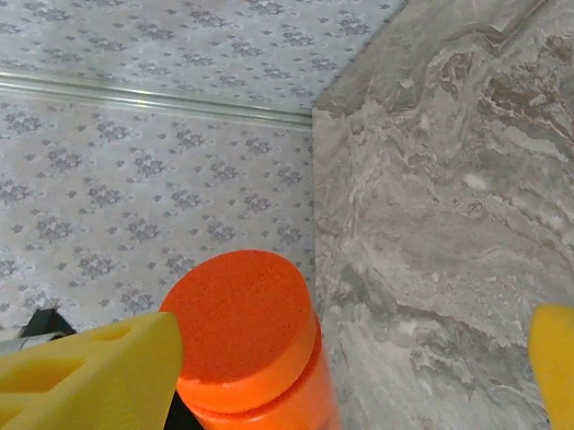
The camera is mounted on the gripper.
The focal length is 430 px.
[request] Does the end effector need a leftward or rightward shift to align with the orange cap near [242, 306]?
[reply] left
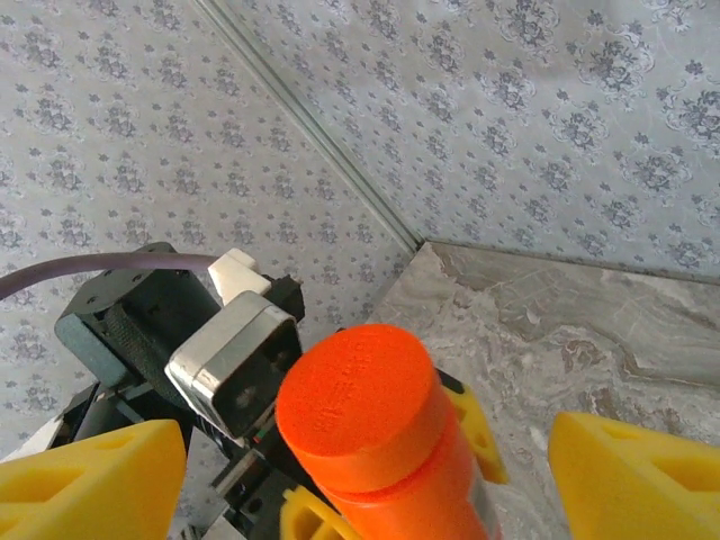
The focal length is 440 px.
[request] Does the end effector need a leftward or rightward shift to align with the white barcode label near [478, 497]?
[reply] right
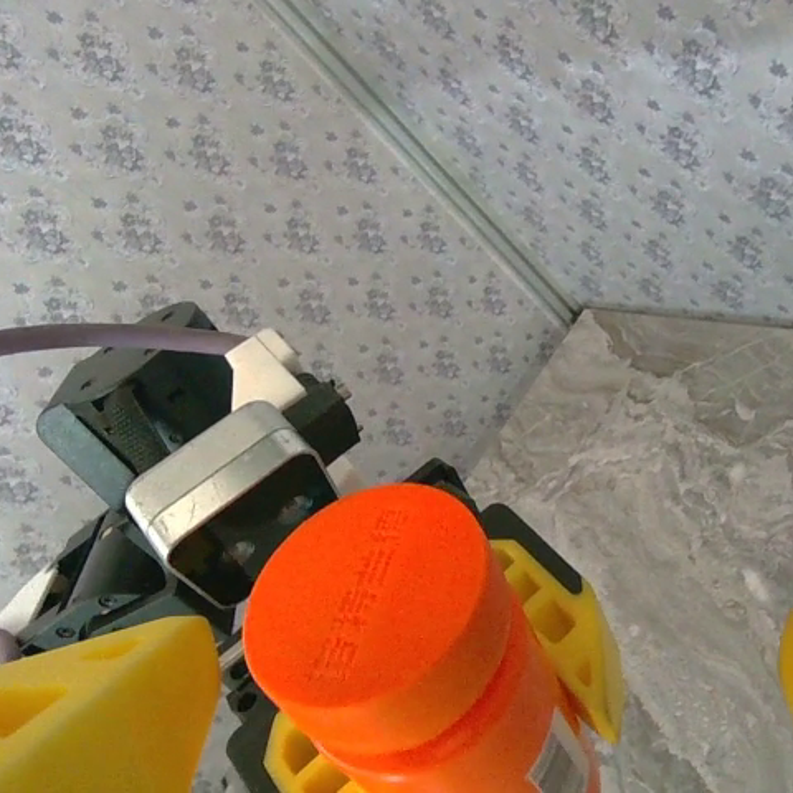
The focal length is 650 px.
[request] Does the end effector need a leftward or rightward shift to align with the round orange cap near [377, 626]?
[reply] left
